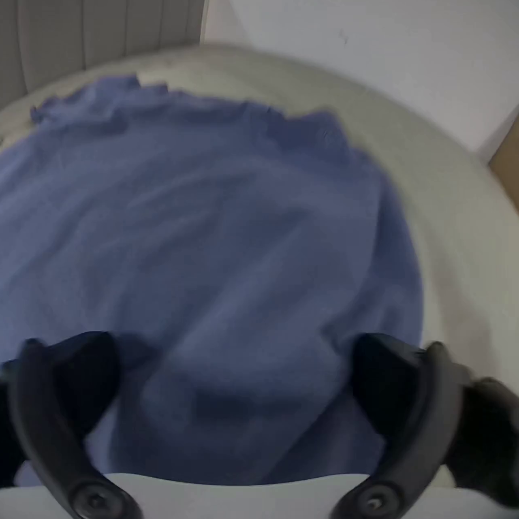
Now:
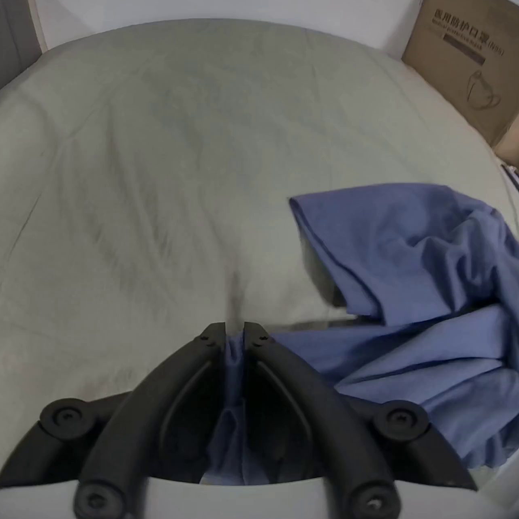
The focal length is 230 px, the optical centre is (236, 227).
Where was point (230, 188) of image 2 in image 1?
[439, 207]
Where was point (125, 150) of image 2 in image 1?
[376, 154]
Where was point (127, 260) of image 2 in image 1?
[409, 220]
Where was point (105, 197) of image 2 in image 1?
[381, 177]
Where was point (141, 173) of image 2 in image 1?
[395, 175]
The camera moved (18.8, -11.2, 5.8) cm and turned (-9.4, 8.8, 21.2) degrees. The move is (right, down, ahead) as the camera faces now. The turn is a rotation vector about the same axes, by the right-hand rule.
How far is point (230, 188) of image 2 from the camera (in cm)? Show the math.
Match in image 1: (439, 207)
Lens distortion: too large to triangulate
Depth ≈ 17.2 cm
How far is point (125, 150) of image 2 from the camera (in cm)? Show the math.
Match in image 1: (376, 154)
Lens distortion: too large to triangulate
Depth ≈ 18.7 cm
